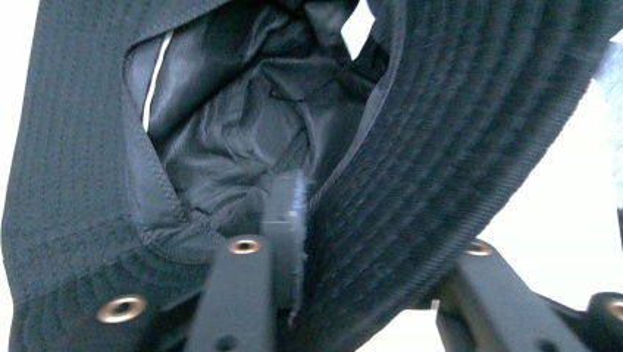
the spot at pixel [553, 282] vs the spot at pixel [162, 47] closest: The spot at pixel [553, 282].
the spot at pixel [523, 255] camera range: 183 mm.
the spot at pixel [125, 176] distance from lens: 215 mm.
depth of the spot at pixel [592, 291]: 171 mm.
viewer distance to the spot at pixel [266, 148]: 231 mm.
